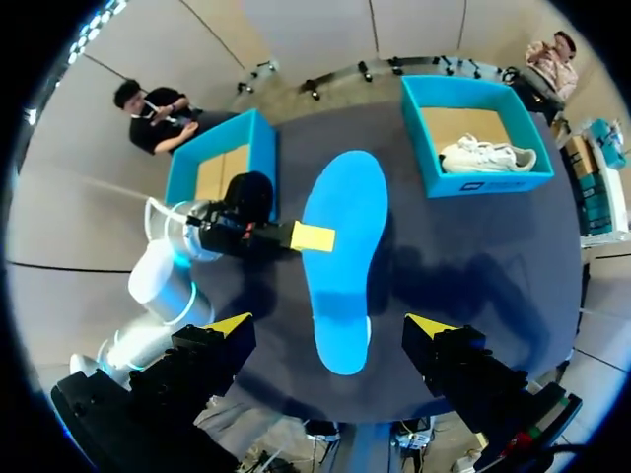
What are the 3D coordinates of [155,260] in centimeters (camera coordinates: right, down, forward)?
(-26.9, 2.8, 23.6)

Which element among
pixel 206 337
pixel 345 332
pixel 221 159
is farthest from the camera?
pixel 221 159

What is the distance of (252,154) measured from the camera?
1.497 ft

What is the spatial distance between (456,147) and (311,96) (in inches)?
62.25

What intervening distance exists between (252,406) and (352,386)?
1.289 ft

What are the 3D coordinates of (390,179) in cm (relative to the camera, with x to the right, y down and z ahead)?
(15.9, -16.2, 50.5)

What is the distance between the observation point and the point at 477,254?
0.434 metres

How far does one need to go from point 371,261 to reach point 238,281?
51.3 cm

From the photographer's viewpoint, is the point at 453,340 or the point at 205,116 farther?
the point at 205,116

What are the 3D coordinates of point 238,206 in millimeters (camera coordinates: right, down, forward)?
(-107, -42, 223)

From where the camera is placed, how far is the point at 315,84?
4.905 ft

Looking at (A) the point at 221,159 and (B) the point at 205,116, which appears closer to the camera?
(A) the point at 221,159

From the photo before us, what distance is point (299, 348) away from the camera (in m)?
0.520

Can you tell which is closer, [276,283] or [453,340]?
[453,340]

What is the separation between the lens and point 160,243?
25.4 centimetres

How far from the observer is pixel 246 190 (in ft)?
0.761

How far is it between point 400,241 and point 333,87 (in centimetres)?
167.2

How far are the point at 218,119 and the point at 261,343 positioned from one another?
4.346 feet

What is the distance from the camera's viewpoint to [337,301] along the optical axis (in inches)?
7.81

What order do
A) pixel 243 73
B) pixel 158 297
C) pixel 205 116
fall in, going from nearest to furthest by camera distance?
pixel 158 297 < pixel 205 116 < pixel 243 73

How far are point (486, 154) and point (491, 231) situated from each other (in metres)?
0.201

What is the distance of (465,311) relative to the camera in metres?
0.428

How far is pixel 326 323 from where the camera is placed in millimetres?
202
